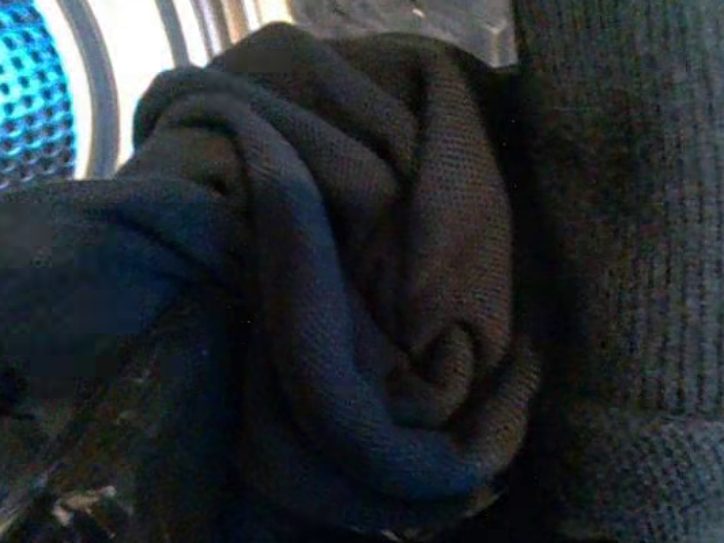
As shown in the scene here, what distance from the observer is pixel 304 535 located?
81mm

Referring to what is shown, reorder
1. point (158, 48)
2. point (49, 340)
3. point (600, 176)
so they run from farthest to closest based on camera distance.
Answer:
point (158, 48), point (49, 340), point (600, 176)

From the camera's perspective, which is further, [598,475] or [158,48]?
[158,48]

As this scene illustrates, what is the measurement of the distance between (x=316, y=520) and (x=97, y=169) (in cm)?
45.3

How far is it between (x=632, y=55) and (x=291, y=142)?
1.78 inches

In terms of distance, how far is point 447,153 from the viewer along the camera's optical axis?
2.84 inches

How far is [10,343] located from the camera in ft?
0.278

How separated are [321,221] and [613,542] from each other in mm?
53

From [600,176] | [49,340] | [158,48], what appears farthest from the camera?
[158,48]

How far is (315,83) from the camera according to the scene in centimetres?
8.7

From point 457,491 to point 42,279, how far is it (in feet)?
0.212

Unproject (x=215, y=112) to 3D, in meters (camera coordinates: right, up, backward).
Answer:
(-0.022, 0.024, -0.084)

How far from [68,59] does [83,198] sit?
0.415 metres

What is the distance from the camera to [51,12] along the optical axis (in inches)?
16.08

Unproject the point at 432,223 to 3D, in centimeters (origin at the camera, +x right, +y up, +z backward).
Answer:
(0.9, 0.6, -7.1)

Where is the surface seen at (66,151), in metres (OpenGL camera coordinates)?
(-0.233, 0.095, -0.444)

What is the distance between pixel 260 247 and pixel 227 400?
0.021 metres

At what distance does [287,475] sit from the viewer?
74 millimetres

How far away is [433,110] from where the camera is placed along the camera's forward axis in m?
0.074

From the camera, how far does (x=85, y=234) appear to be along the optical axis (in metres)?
0.080

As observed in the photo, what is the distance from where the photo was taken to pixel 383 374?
0.071 m

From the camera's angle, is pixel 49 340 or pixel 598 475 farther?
pixel 49 340

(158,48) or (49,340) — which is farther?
(158,48)
